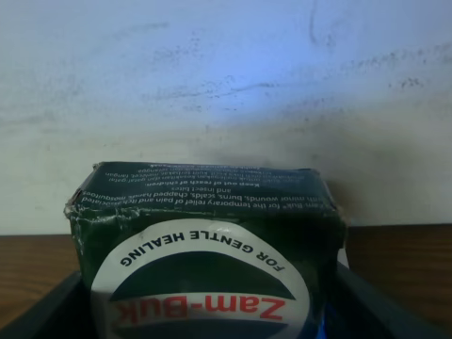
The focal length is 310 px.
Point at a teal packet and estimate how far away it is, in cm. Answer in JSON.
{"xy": [210, 240], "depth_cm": 6.6}
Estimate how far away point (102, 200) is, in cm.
6.9
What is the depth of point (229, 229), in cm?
6.5
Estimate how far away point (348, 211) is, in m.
0.22
